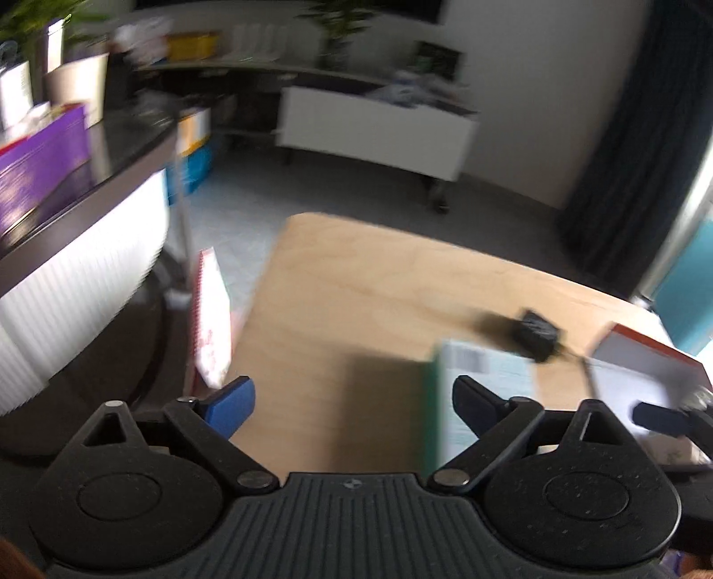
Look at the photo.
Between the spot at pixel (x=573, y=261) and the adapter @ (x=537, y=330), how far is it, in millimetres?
They're about 1223 mm apart.
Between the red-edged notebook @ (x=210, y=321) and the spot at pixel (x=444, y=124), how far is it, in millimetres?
They're about 832 mm apart.
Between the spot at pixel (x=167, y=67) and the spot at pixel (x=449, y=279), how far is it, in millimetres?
They're about 1205 mm apart.
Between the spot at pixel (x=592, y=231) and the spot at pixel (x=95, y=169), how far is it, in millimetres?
They're about 1481 mm apart.
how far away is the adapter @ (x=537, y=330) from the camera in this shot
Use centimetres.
Estimated at 25.0 cm.
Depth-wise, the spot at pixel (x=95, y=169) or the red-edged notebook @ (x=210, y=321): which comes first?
The spot at pixel (x=95, y=169) is in front.
